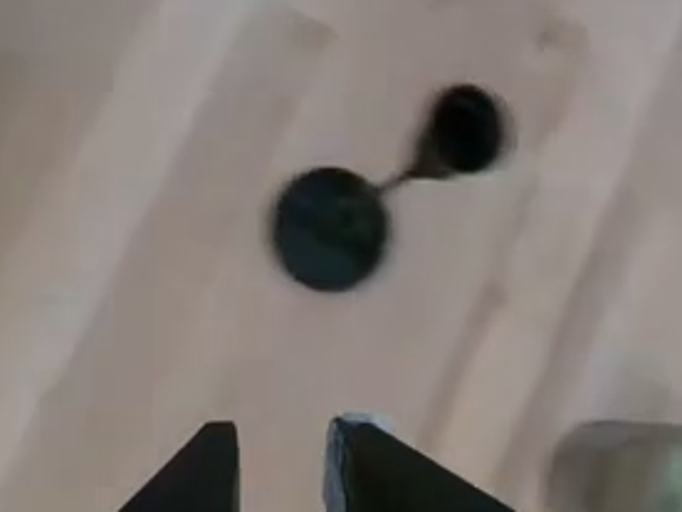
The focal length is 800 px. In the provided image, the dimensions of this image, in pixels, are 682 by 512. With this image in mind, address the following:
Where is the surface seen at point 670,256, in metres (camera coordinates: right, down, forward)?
(0.191, 0.001, 0.512)

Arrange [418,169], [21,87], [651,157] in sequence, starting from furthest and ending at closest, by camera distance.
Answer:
[651,157] > [21,87] > [418,169]

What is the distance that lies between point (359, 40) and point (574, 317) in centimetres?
20.1

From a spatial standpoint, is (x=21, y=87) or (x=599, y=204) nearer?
(x=21, y=87)

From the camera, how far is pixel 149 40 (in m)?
0.439

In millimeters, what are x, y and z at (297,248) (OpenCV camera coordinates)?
(-25, -4, 433)

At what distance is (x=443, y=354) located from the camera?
1.498ft

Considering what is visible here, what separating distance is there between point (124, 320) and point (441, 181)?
0.196 m

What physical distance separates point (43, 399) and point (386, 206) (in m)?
0.215

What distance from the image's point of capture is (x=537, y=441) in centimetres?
46.4

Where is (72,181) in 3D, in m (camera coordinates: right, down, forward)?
(-0.142, -0.040, 0.412)

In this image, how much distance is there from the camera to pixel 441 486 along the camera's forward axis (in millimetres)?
83

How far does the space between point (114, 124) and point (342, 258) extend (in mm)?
142

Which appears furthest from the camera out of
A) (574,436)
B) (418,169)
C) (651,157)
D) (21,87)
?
(651,157)

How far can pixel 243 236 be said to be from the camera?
0.434m

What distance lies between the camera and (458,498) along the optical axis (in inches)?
3.17

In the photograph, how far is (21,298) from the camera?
0.392 m

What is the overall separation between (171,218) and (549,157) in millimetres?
227

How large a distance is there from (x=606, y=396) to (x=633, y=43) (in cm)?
21.7

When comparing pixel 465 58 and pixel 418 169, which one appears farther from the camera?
pixel 465 58

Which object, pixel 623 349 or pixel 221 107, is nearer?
pixel 221 107

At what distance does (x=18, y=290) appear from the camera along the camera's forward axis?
0.393 metres

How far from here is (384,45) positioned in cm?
48.1
